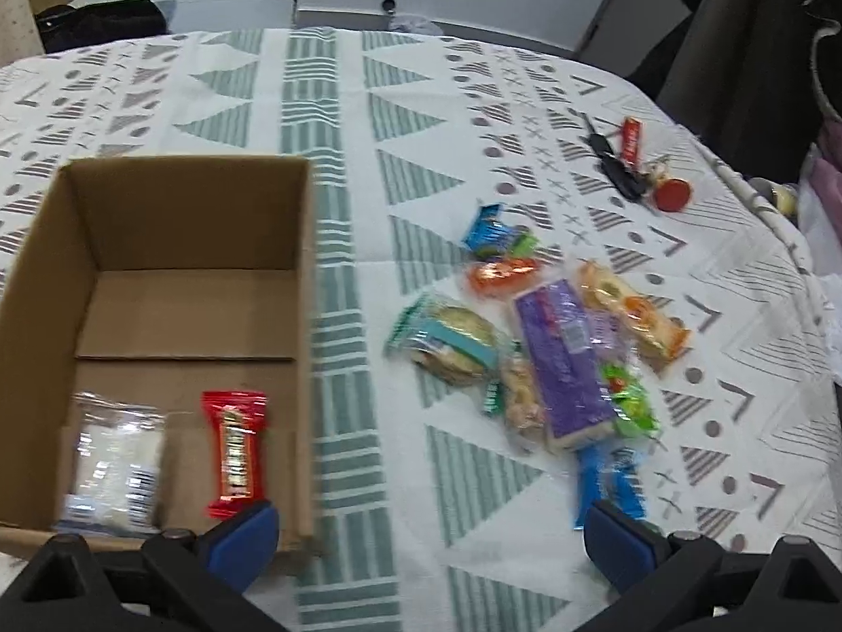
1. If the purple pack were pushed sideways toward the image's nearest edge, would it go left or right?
right
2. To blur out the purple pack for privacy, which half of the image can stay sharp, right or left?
left
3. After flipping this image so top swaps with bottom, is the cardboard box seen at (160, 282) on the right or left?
left
